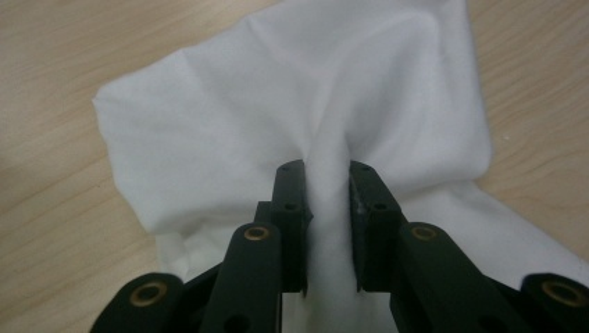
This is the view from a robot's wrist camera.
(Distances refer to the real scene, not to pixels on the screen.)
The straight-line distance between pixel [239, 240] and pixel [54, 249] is 4 inches.
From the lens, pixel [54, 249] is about 5 inches away.
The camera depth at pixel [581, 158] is 5 inches.
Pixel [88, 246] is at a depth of 5 inches.
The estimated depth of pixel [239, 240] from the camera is 3 inches.
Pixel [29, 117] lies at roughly 6 inches from the camera.
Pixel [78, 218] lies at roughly 5 inches from the camera.
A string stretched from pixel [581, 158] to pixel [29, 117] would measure 10 inches.
